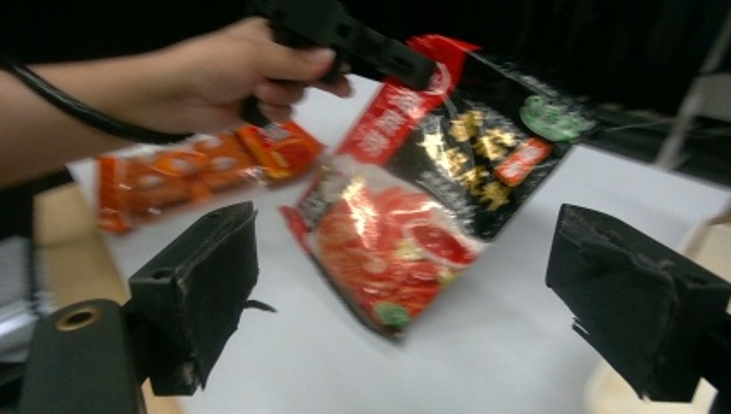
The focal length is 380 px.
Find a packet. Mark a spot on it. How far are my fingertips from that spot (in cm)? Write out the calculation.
Where the fingertips would meet: pixel (394, 228), depth ≈ 11.2 cm
Packet: pixel (450, 150), depth ≈ 26.5 cm
Ahead = object depth − fingertip depth = 26.5 − 11.2 = 15.3 cm
Right of the fingertips ≈ 5.2 cm
Down from the fingertips ≈ -4.6 cm
Distance = √(ahead² + right² + down²) = √(15.3² + 5.2² + (-4.6)²) = 16.8 cm
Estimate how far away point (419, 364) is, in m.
0.250
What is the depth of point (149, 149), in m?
0.487
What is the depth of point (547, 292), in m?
0.292
